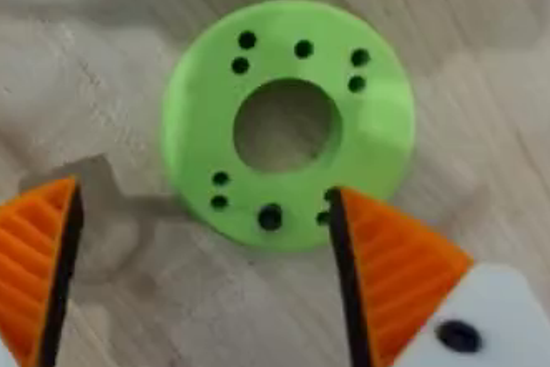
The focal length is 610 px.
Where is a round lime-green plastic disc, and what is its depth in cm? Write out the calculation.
Location: (353, 68)
Endpoints: (181, 197), (390, 46)
Apparent size = √((390 − 181)² + (197 − 46)²) = 258 px
Physical size ≈ 8.6 cm
Depth = focal length × physical size ÷ apparent size = 610 × 8.6 ÷ 258 = 20.3 cm
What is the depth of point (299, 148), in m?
0.232
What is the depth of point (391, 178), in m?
0.208
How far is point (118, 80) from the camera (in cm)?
22.7
